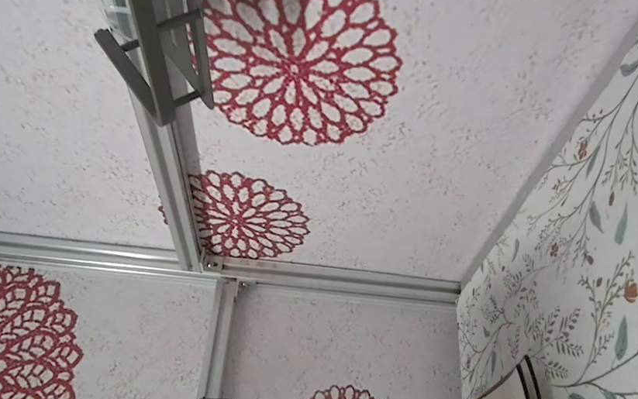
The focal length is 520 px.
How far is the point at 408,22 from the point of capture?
486mm

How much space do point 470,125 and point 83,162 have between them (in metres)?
0.466

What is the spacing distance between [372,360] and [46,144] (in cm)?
51.8

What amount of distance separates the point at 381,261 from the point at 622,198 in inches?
17.45

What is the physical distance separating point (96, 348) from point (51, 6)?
0.456 m

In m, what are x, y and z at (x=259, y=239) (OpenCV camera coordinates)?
(-0.086, 0.059, 0.781)

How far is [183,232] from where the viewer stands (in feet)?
2.385

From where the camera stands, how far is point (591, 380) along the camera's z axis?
397mm

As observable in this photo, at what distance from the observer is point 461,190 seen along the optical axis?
65.6cm

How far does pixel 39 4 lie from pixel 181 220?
0.281 meters

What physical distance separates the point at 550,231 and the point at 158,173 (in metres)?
0.431

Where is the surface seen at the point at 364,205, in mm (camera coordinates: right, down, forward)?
(64, 12, 697)

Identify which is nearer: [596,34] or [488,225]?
[596,34]

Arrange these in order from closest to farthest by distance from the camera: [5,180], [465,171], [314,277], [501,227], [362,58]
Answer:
[362,58] < [465,171] < [501,227] < [5,180] < [314,277]

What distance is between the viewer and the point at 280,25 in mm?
503

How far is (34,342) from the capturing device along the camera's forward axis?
764 millimetres

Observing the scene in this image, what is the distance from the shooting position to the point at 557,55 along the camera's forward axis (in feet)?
1.619

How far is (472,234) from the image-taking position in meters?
0.725

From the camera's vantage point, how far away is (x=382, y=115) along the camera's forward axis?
0.573m

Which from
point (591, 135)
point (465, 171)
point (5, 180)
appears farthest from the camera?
point (5, 180)

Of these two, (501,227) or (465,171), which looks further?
(501,227)

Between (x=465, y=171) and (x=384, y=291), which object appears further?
(x=384, y=291)

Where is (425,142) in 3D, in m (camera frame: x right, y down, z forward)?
(0.123, -0.057, 0.596)
